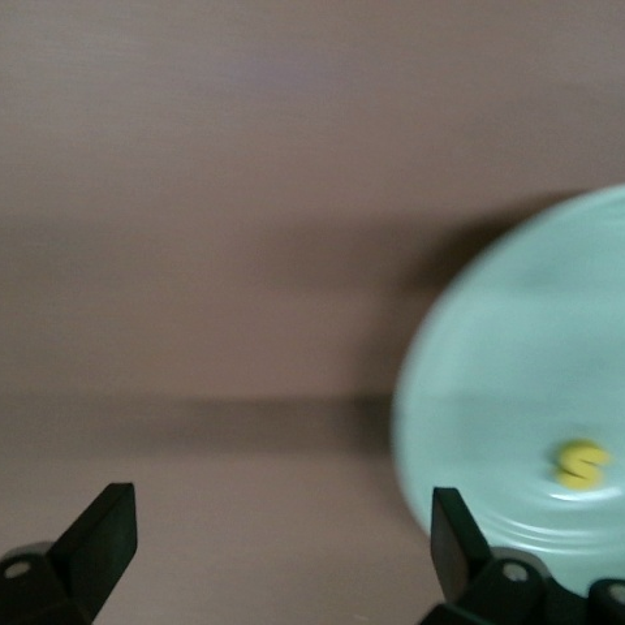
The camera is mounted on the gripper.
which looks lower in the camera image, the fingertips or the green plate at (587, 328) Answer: In the camera image, the fingertips appear lower than the green plate at (587, 328).
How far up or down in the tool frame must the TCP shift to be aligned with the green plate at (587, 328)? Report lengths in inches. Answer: Shift 1.8 inches up.
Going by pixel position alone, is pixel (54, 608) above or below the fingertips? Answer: In the photo, pixel (54, 608) is below the fingertips.
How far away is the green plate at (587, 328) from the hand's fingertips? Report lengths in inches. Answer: I estimate 5.9 inches.
